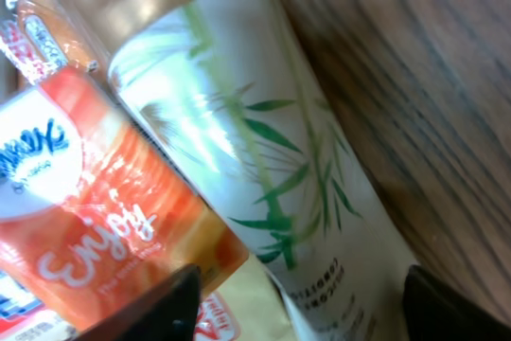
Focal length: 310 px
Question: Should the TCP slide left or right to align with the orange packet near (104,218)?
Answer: Confirmed: left.

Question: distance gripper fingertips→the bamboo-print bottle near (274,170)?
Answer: 4.4cm in a straight line.

